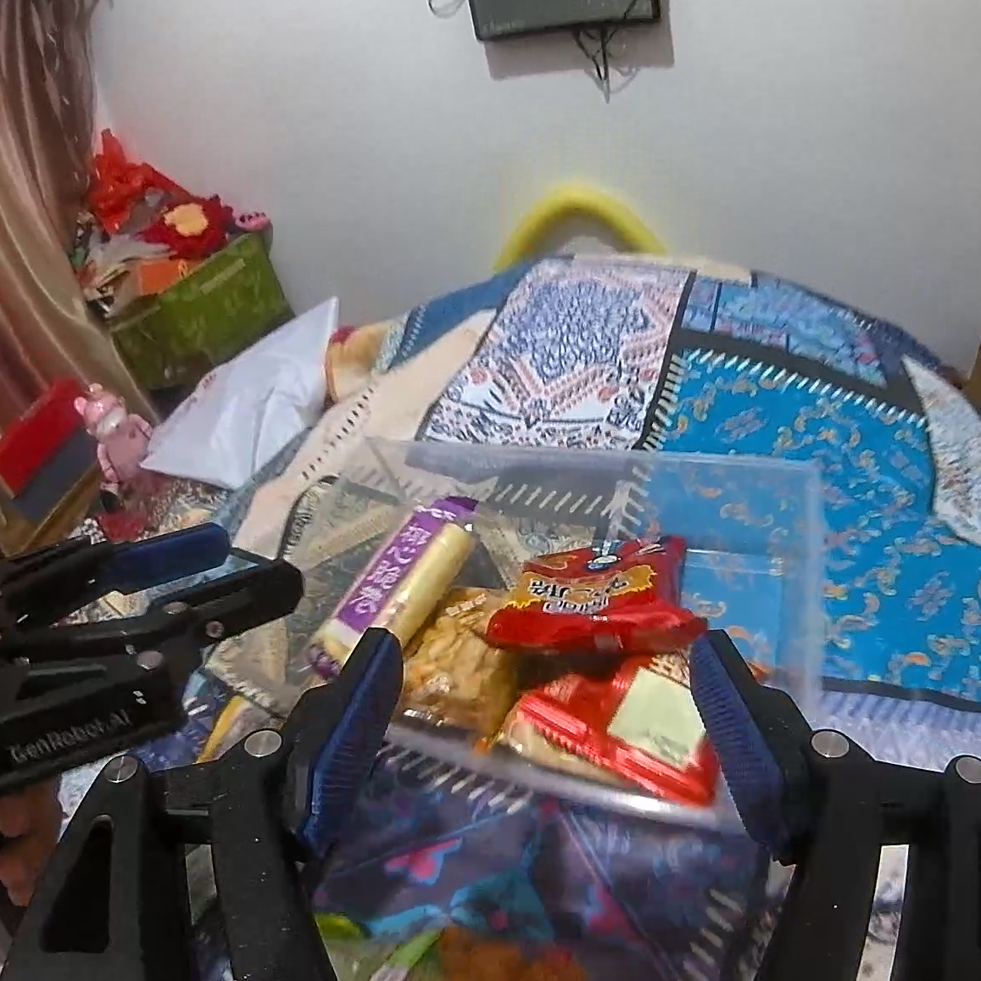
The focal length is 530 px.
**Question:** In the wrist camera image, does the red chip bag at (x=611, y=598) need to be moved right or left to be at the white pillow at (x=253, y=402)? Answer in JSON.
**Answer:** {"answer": "left"}

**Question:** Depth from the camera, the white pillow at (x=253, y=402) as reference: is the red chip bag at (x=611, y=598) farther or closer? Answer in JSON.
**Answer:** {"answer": "closer"}

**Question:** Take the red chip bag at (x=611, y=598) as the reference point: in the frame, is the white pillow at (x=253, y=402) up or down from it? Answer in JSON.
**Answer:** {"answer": "up"}

